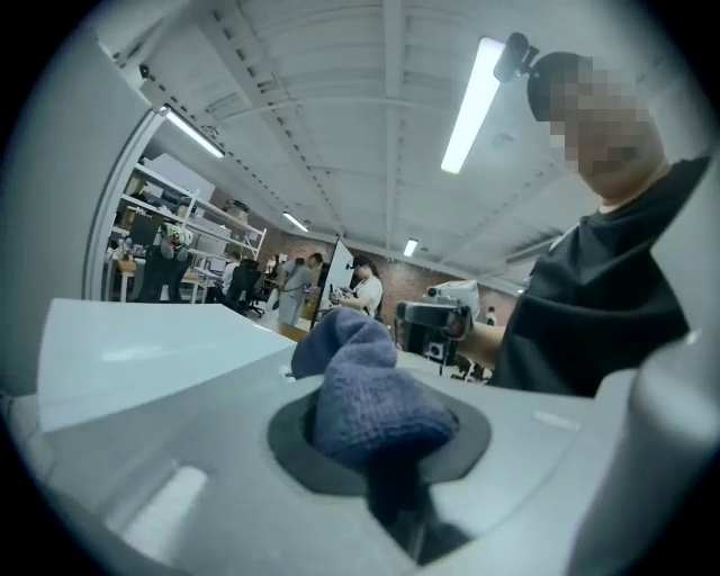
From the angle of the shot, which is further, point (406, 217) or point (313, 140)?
point (406, 217)

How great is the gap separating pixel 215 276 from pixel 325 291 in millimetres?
1812

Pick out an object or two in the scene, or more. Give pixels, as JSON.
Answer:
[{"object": "bunched dark blue cloth", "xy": [366, 395]}]

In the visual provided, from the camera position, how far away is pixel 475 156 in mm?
1290

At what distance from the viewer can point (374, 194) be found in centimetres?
263.4

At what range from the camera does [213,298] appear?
213.4 cm

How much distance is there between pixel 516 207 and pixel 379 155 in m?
1.768

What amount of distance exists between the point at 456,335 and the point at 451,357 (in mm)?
43

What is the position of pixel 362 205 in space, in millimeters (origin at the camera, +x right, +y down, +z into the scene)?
(-56, -1596, 3110)

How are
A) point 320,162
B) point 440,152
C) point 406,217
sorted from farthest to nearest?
point 406,217, point 320,162, point 440,152

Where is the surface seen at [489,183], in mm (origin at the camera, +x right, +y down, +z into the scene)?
(1442, -1208, 1541)

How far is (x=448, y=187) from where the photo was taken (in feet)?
6.232

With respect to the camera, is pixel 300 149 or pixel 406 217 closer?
pixel 300 149

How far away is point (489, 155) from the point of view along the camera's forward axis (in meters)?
1.192

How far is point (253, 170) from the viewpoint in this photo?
248.8 cm

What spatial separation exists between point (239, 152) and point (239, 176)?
65.9cm

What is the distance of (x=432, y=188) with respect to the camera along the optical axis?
203.7 cm

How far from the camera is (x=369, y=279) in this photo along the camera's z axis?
167.6cm
